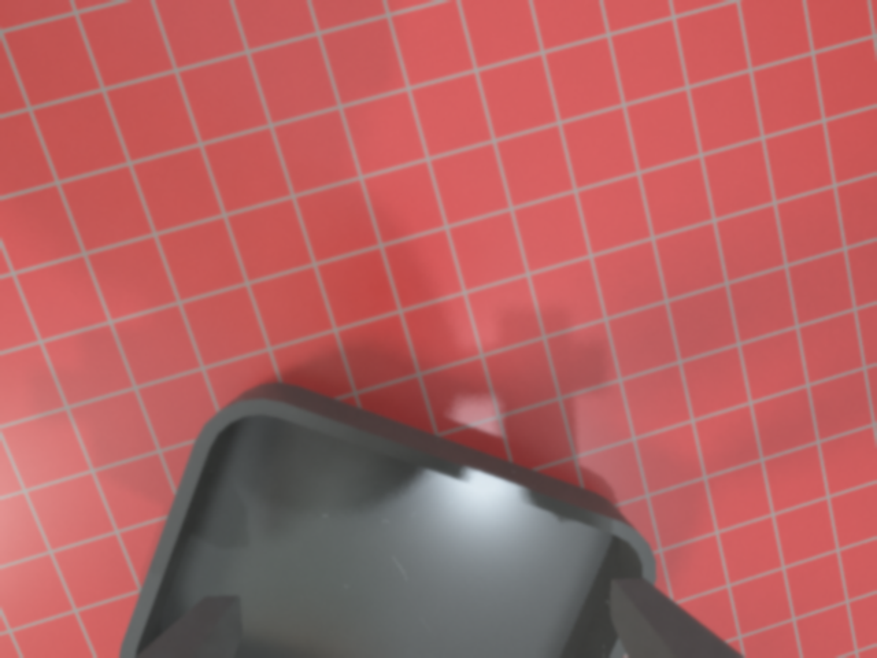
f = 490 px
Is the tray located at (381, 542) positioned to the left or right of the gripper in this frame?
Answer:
Left, judging by the image.
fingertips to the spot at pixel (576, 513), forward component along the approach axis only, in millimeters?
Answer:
9 mm along the approach axis.
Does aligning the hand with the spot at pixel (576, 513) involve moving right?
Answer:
Yes
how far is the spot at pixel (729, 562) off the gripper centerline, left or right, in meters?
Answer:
Best guess: 0.076 m to the right.
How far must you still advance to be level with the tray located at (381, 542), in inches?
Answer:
0.7 in forward.
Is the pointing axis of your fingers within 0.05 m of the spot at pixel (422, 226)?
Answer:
No
